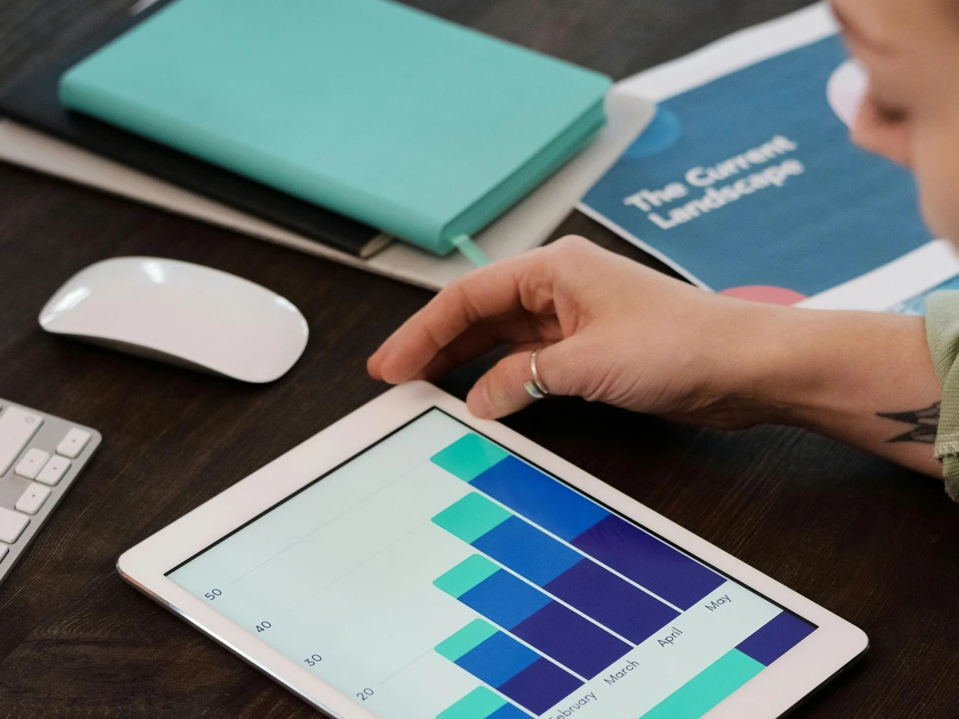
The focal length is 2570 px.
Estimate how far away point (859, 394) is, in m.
1.143
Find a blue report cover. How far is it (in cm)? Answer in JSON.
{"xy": [773, 177], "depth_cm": 133.0}
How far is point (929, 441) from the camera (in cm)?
113.2
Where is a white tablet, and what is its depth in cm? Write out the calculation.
Position in the image: (495, 618)
Edge pixels: (185, 517), (780, 713)
Span in the image = sqrt((780 - 185)**2 + (713 - 517)**2) = 626 px
Physical span ~ 25.8 cm
Depth = focal length * physical span / span in the image = 2570 * 25.8 / 626 = 105.9 cm
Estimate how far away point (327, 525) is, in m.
1.098
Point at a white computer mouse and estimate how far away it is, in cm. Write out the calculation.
Position in the image: (180, 316)
Edge pixels: (54, 294), (305, 338)
Span in the image = sqrt((305 - 54)**2 + (338 - 294)**2) = 255 px
Physical span ~ 11.9 cm
Depth = focal length * physical span / span in the image = 2570 * 11.9 / 255 = 119.9 cm
